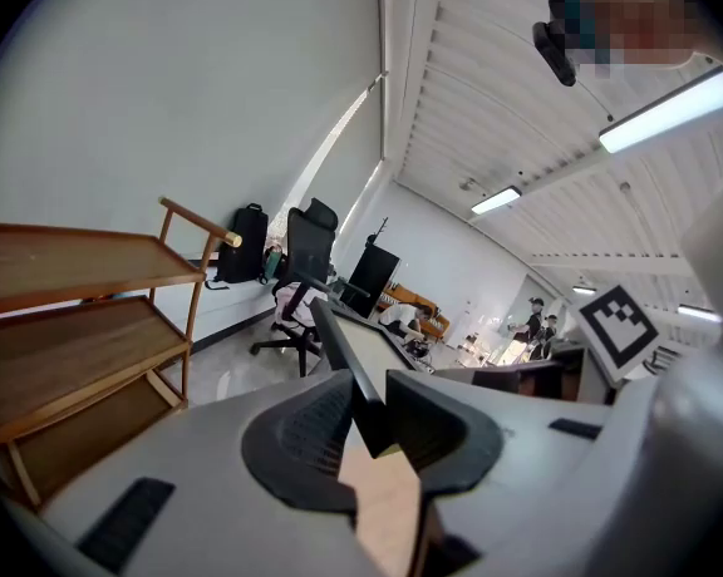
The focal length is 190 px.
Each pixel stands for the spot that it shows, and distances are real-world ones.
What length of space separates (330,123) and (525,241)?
454.4cm

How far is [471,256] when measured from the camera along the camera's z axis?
4.036 m

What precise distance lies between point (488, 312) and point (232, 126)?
5313 millimetres

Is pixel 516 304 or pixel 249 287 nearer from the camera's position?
pixel 249 287

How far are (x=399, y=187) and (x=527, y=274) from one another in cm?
393.6

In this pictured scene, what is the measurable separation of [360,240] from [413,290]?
5.448 ft

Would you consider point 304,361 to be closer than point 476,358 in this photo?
Yes

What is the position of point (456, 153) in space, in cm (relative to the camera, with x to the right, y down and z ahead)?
(146.1, -208.4, 233.9)

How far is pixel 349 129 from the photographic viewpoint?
152.4 cm

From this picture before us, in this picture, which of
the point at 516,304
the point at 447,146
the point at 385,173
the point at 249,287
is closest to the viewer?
the point at 249,287

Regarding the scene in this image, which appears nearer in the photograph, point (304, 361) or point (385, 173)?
point (304, 361)

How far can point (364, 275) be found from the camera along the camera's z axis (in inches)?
85.74

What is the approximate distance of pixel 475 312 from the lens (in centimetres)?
416.3

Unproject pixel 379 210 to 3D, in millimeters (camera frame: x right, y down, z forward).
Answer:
(410, -1793, 4100)

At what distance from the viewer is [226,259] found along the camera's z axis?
0.968m

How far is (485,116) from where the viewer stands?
141.5 centimetres

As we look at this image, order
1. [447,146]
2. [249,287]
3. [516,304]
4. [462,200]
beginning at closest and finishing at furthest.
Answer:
[249,287] → [447,146] → [462,200] → [516,304]

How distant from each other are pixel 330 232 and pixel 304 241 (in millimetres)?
326

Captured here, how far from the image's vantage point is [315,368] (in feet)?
3.400

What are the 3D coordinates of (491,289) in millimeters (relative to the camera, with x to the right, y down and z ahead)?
(3153, 46, 4061)

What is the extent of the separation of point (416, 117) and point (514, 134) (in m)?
1.340

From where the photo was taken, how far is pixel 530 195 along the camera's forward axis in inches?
74.01

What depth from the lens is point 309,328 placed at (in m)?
1.025
